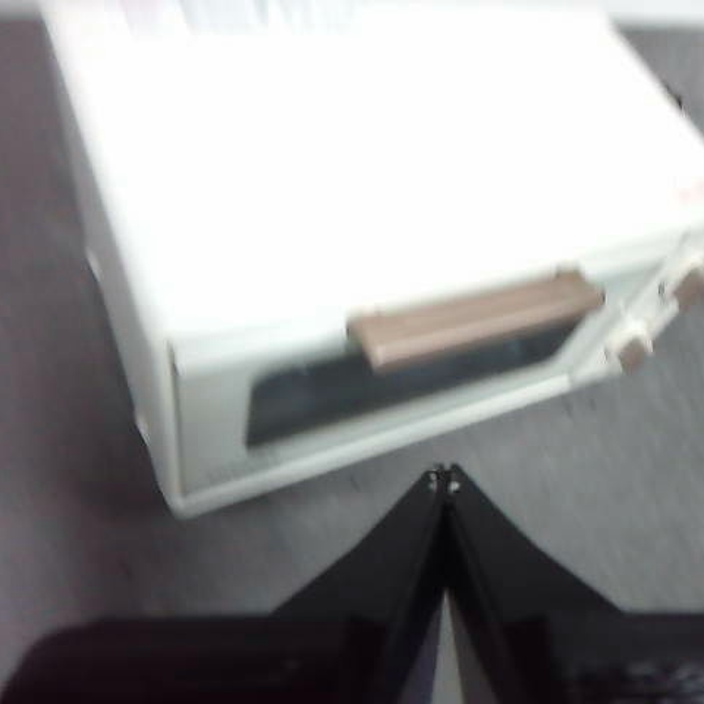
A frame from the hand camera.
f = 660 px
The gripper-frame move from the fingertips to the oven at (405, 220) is 1 inch left, 1 inch up and 9 inches forward.
